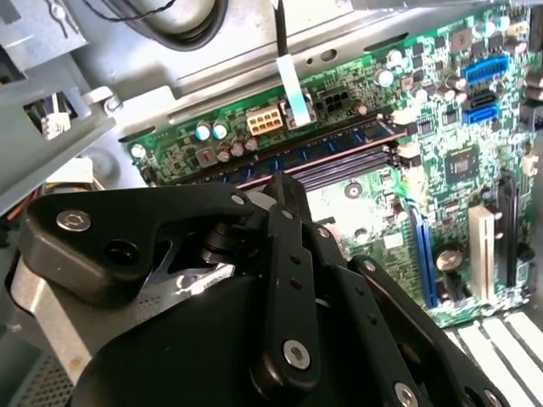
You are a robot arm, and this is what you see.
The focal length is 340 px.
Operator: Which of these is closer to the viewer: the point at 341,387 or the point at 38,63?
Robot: The point at 341,387.
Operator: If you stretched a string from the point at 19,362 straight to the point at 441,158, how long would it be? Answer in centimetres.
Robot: 28.8 cm.
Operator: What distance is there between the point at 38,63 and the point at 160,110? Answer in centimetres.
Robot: 6.8 cm.
